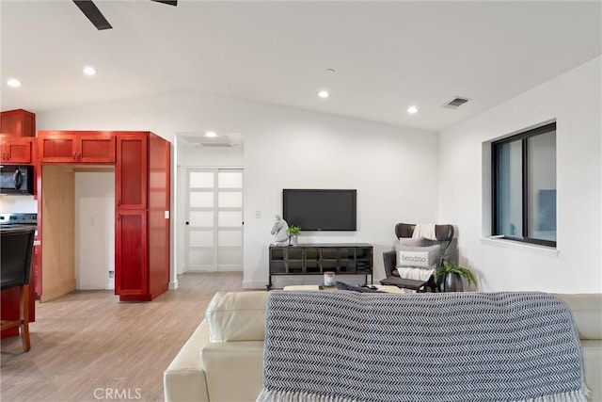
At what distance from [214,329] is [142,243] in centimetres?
331

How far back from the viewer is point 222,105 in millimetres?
5000

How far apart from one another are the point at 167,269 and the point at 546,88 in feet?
16.4

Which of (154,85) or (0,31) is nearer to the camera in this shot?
(0,31)

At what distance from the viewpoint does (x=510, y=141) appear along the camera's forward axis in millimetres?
3738

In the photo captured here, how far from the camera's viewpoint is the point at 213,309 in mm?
1378

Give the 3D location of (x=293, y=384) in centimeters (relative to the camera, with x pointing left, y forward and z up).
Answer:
(3, 122, -67)

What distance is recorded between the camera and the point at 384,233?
16.8 ft

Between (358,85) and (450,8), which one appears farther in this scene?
(358,85)

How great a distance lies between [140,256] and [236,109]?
245 cm

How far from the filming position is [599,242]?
95.6 inches

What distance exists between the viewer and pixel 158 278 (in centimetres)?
456

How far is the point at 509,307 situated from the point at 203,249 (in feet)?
18.9

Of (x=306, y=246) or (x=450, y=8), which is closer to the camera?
(x=450, y=8)

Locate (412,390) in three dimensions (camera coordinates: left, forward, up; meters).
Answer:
(-0.41, 1.24, -0.70)

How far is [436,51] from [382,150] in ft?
8.05

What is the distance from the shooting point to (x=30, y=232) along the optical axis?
9.32 feet

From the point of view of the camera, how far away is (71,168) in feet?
15.6

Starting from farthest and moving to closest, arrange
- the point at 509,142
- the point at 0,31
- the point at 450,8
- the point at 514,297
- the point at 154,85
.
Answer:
the point at 154,85 → the point at 509,142 → the point at 0,31 → the point at 450,8 → the point at 514,297

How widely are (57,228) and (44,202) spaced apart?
40 centimetres

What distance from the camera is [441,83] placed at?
131 inches

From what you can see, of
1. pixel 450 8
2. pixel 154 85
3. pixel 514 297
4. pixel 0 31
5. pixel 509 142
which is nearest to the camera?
pixel 514 297

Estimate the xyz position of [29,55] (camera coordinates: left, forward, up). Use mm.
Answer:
(2759, 3400, 1482)
